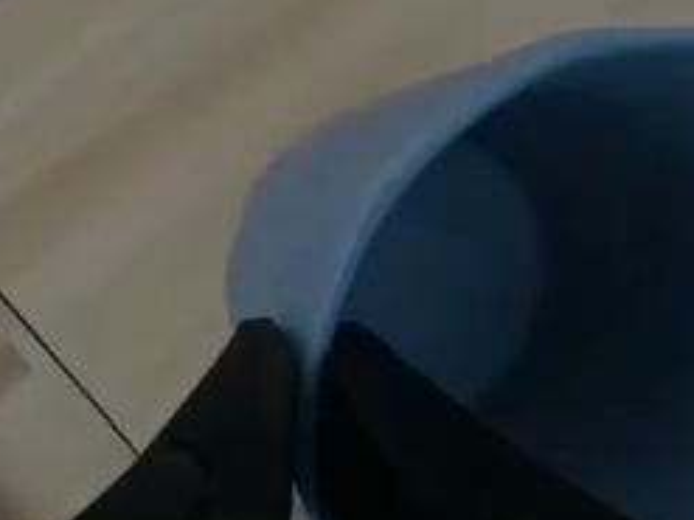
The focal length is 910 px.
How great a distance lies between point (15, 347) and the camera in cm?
31.9

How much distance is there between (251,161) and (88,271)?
0.059 m

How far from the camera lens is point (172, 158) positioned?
0.260m

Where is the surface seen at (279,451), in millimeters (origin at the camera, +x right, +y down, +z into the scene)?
(-6, 15, 73)

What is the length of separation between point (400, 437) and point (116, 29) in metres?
0.206

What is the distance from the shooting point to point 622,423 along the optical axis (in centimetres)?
16.7

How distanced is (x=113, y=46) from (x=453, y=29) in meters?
0.097

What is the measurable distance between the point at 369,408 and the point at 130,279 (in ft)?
0.641

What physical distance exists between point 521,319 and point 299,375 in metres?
0.101

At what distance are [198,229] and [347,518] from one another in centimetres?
18.6

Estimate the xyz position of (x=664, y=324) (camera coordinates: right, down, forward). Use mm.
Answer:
(54, 11, 165)

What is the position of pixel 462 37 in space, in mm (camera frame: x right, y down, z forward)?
(31, -62, 259)

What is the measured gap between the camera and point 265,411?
0.262 feet

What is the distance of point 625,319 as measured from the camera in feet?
0.565

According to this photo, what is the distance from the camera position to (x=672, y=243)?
0.529ft

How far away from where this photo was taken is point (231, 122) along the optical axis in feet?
0.850

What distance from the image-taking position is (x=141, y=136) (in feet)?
0.848

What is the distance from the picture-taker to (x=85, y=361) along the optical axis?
0.885ft
